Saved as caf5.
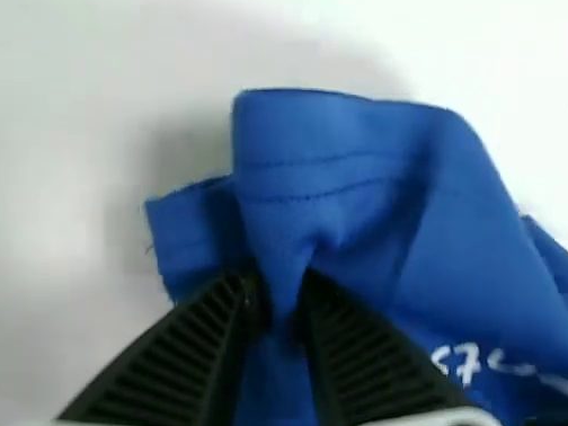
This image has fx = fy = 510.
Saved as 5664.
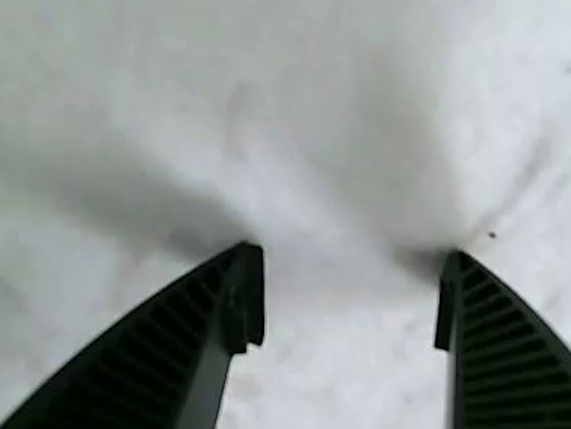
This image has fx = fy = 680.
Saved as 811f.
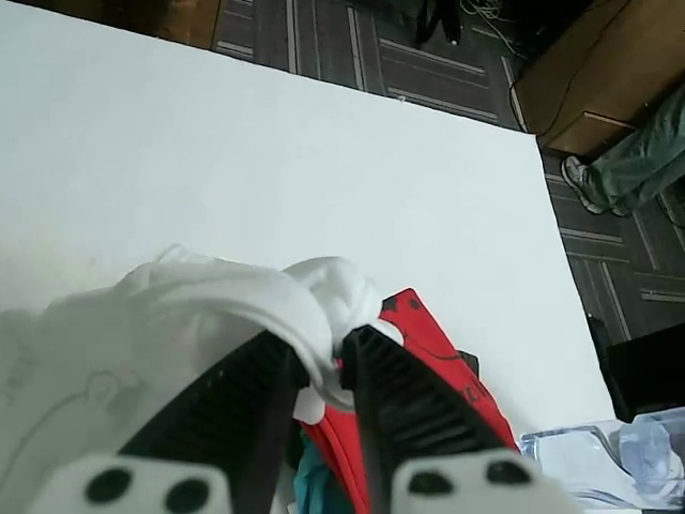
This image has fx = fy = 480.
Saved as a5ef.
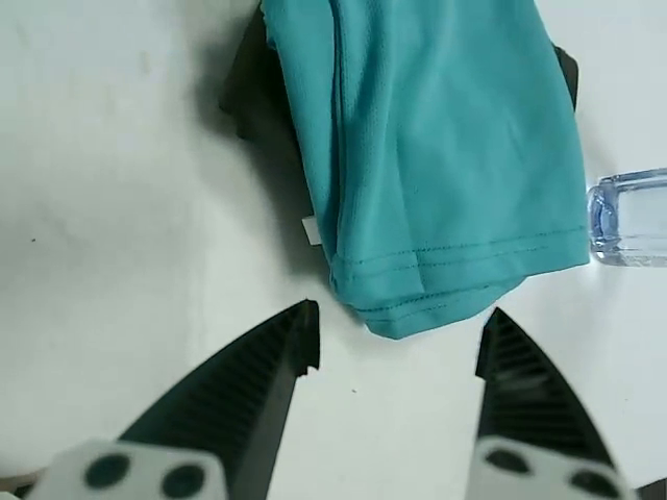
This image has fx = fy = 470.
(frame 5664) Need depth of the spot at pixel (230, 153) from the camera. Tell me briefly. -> Estimated at 4.4 in.
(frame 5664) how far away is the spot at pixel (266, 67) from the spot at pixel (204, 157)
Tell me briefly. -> roughly 0.8 in
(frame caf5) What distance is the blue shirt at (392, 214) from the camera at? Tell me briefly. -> About 5.3 in from the camera.
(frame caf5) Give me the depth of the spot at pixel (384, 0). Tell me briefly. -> Estimated at 5.5 in.
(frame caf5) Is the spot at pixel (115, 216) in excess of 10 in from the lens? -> No.
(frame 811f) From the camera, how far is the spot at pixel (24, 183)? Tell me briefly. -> Depth: 14.4 in.
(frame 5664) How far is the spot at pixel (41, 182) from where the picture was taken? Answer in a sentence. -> The depth is 4.5 in.
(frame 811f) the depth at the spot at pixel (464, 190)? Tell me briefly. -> Approximately 21.3 in.
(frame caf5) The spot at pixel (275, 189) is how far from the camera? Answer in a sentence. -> It's about 4.8 in away.
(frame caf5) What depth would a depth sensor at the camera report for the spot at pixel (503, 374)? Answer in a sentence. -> It's about 5.8 in away.
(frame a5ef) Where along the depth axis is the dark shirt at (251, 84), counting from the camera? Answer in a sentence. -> I'd estimate 7.3 in.
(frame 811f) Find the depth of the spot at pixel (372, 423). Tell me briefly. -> 3.8 in or so.
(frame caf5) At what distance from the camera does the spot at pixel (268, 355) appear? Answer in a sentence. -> I'd estimate 5.2 in.
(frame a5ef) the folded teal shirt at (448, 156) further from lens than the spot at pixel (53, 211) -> Yes.
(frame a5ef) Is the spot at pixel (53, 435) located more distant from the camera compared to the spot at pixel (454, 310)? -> No.
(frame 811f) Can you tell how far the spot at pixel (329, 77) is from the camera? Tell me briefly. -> Around 61.3 in.
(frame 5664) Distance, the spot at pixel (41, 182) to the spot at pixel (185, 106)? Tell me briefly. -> roughly 1.1 in
